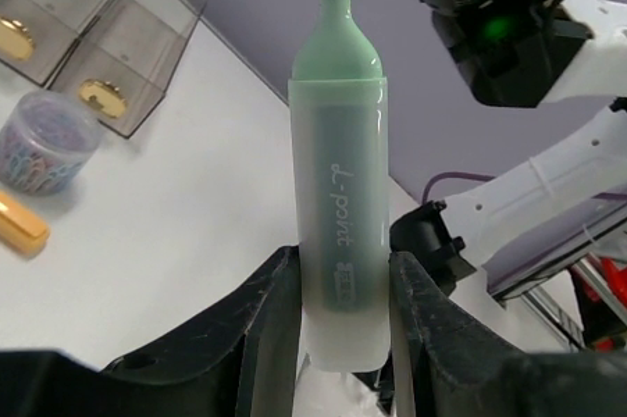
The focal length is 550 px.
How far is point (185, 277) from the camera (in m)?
0.454
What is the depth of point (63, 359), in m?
0.040
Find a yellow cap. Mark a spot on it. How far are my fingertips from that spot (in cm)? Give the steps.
Where the fingertips would meet: at (345, 259), depth ~ 14.9 cm
Yellow cap: at (6, 218), depth ~ 35.3 cm
Ahead = object depth - fingertip depth = 35.3 - 14.9 = 20.4 cm
Right of the fingertips ~ -23.1 cm
Down from the fingertips ~ -0.4 cm
Distance = sqrt(ahead**2 + right**2 + down**2) = sqrt(20.4**2 + (-23.1)**2 + (-0.4)**2) = 30.8 cm
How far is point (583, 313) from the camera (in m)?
1.533
